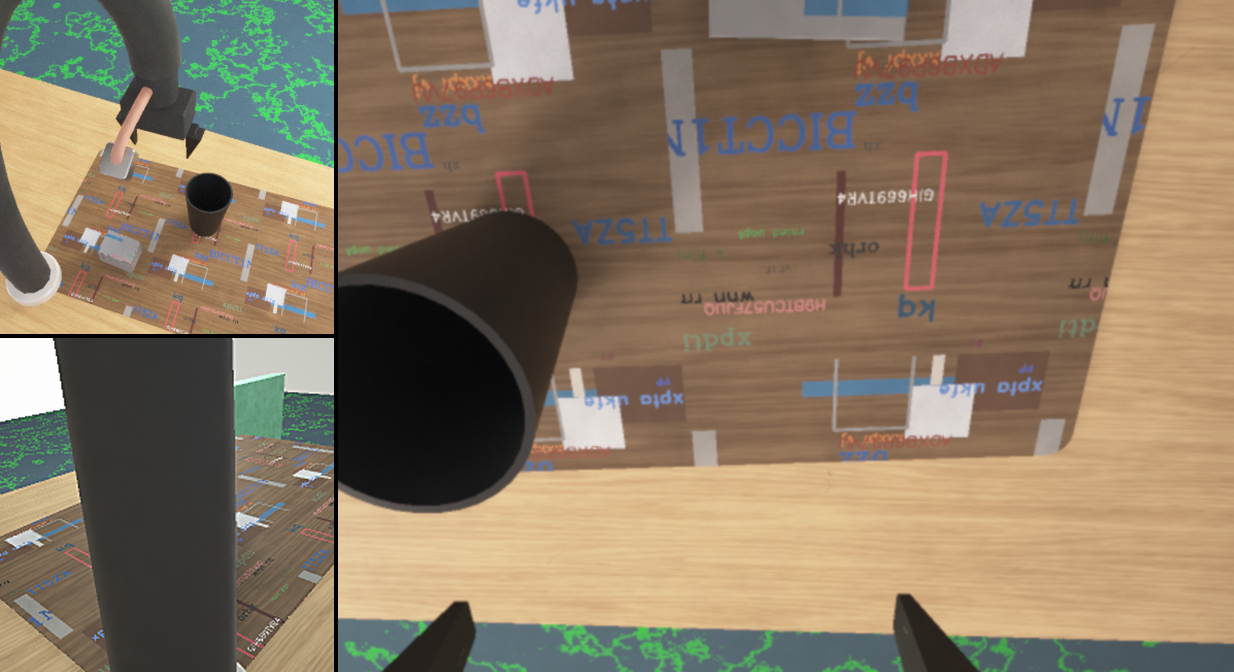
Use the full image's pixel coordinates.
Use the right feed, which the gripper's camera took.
Q1. how much to nudge the hand left or right for the cup @ [420, 367]
A1. 10.7 cm left

Q2. How far in the gripper's pointing direction does the cup @ [420, 367] lie beyond the fingertips?
A2. around 12.6 cm

